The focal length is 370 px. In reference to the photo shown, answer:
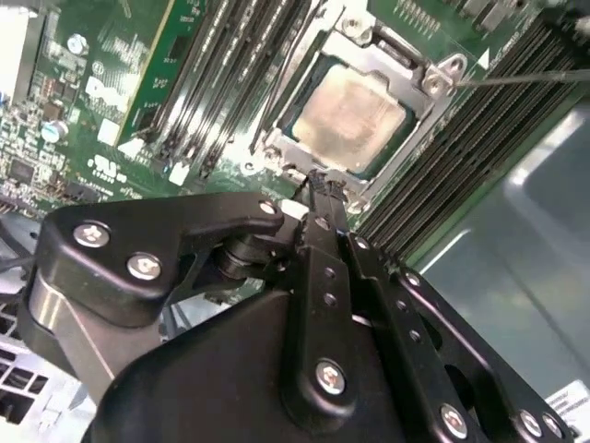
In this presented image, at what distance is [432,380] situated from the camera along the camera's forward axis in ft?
0.238

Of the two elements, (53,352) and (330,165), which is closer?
(53,352)

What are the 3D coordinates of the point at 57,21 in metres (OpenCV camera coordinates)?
(-0.101, -0.085, 0.155)

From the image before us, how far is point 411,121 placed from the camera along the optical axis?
17.4 cm

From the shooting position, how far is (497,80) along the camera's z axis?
168mm

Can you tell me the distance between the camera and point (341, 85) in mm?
163

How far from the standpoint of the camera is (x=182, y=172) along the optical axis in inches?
6.95

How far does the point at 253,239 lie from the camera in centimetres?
10.7

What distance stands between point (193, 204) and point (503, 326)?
144 millimetres

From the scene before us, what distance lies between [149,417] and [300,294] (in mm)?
40

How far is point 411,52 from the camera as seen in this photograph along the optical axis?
16.0 cm

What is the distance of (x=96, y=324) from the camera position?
0.215 ft

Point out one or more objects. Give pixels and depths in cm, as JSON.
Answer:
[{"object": "cpu cover", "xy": [418, 91], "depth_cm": 16.6}, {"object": "seated cpu", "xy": [355, 116], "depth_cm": 17.0}]

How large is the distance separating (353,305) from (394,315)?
0.018 metres

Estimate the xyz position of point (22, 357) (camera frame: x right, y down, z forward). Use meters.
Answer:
(-0.158, 0.080, 0.211)

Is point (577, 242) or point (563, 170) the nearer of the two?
point (577, 242)

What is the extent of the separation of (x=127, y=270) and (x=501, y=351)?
15.5 cm

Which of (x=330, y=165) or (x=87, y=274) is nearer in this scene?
(x=87, y=274)
